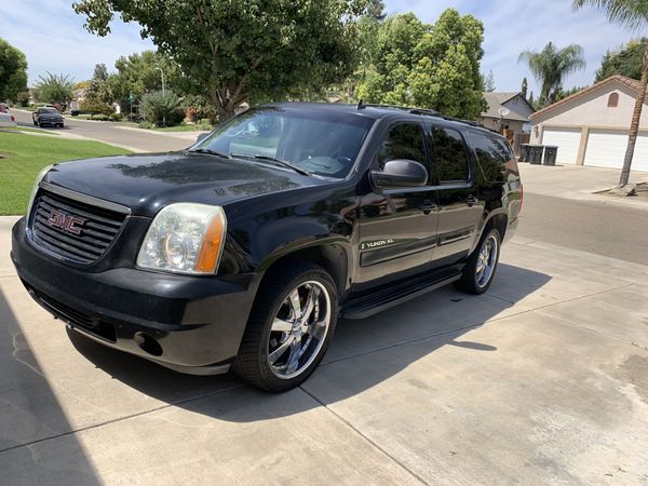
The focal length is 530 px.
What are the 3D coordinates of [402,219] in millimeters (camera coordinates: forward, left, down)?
(4180, -622, -185)

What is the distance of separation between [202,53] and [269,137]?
7495 millimetres

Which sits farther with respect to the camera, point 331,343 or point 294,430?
point 331,343

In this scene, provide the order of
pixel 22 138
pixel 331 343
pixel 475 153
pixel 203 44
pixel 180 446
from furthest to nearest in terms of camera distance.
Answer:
pixel 22 138
pixel 203 44
pixel 475 153
pixel 331 343
pixel 180 446

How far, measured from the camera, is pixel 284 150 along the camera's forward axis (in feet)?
13.5

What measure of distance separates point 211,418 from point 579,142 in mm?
33284

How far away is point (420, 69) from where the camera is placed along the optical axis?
3238 centimetres

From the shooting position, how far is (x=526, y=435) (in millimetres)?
3217

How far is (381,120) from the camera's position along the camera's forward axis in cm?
417

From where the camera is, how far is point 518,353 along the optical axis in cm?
446

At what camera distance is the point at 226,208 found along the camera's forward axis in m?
2.82

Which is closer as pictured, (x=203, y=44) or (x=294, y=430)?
(x=294, y=430)

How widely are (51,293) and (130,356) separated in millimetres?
807

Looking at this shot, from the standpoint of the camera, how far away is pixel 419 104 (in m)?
32.8

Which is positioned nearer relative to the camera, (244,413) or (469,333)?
(244,413)

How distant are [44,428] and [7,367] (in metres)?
0.82

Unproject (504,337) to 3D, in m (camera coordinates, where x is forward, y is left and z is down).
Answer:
(4.79, -1.65, 0.86)

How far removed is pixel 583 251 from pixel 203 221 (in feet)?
27.5

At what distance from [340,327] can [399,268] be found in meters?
0.76

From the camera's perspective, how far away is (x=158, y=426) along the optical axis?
290 centimetres

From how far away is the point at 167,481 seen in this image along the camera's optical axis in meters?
2.49

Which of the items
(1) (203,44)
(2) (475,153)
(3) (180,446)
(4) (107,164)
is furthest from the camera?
(1) (203,44)

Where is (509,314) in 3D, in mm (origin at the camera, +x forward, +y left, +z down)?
(5453, -1921, 745)
